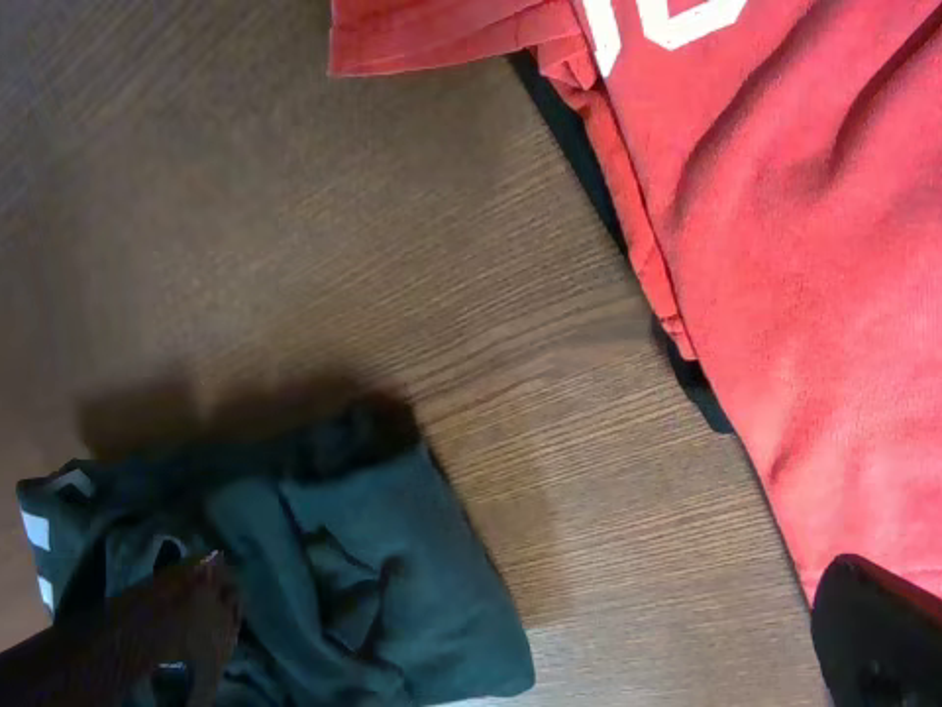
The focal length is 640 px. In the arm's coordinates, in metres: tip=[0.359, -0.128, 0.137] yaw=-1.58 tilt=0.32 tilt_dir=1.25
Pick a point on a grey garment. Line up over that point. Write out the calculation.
Grey garment: at (379, 611)
Going straight down, the gripper lands at: (648, 323)
Gap right in the picture ~ -0.093 m
Gap up in the picture ~ -0.117 m
Picture right, in the arm's axes = (cos(yaw), sin(yaw)) = (cos(-1.58), sin(-1.58)) = (-0.009, -1.000)
Picture up, in the arm's axes = (-sin(yaw), cos(yaw)) = (1.000, -0.009)
Move = gap right * picture right + gap up * picture up = -0.093 * (-0.009, -1.000) + (-0.117) * (1.000, -0.009) = (-0.116, 0.094) m
Goal = tip + move = (0.359, -0.128) + (-0.116, 0.094) = (0.243, -0.034) m
Length of the move = sqrt((-0.116)**2 + 0.094**2) = 0.149 m
Lined up already (within 0.02 m)? 0.149 >= 0.02, so no
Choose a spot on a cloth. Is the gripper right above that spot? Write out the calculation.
Cloth: at (880, 158)
Going straight down, the gripper lands at: (648, 323)
Gap right in the picture ~ 0.058 m
Gap up in the picture ~ 0.059 m
Picture right, in the arm's axes = (cos(yaw), sin(yaw)) = (cos(-1.58), sin(-1.58)) = (-0.009, -1.000)
Picture up, in the arm's axes = (-sin(yaw), cos(yaw)) = (1.000, -0.009)
Move = gap right * picture right + gap up * picture up = 0.058 * (-0.009, -1.000) + 0.059 * (1.000, -0.009) = (0.058, -0.059) m
Goal = tip + move = (0.359, -0.128) + (0.058, -0.059) = (0.417, -0.187) m
Length of the move = sqrt(0.058**2 + (-0.059)**2) = 0.083 m
Lined up (within 0.02 m)? 0.083 >= 0.02, so no
